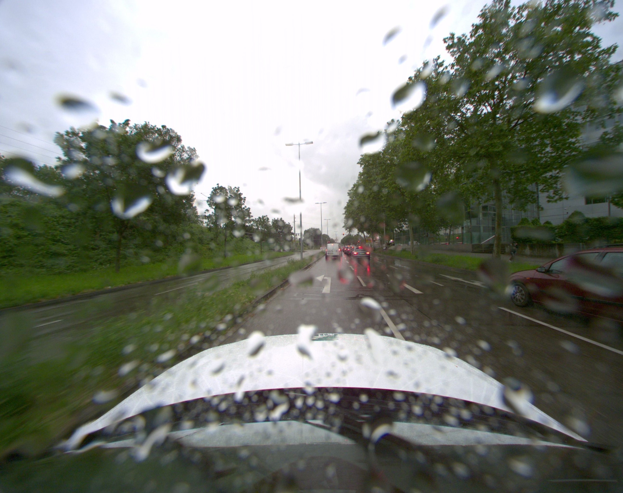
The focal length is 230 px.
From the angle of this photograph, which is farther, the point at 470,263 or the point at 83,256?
the point at 83,256

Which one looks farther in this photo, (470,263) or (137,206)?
(470,263)

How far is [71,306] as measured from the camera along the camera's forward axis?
9.05 m

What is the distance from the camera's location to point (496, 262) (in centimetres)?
1332

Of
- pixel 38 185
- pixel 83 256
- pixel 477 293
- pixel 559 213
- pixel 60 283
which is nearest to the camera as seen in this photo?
pixel 477 293

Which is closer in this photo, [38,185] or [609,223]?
[609,223]

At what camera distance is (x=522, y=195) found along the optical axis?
37.8 feet

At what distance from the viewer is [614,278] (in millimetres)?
3746

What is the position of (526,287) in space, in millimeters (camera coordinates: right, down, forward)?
(4991, 998, 5538)

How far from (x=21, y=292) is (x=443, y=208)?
28.5 m

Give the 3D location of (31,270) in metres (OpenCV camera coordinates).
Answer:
(-15.87, 1.38, 13.02)

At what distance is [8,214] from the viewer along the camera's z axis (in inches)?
678

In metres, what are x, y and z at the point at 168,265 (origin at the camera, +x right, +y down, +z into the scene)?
(-12.38, 1.69, 19.58)

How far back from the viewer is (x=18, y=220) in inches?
665

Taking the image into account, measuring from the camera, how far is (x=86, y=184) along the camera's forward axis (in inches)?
508

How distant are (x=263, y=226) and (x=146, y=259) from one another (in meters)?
23.2

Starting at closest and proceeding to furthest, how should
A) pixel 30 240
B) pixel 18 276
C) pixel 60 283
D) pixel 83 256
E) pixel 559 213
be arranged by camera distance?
pixel 60 283, pixel 18 276, pixel 30 240, pixel 83 256, pixel 559 213

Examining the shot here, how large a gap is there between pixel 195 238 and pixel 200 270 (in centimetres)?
1977

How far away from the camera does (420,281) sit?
9.62 metres

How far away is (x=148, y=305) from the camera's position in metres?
4.75

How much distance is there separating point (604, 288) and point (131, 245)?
2994cm

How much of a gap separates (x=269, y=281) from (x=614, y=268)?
7754mm

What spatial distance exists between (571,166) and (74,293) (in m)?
20.0
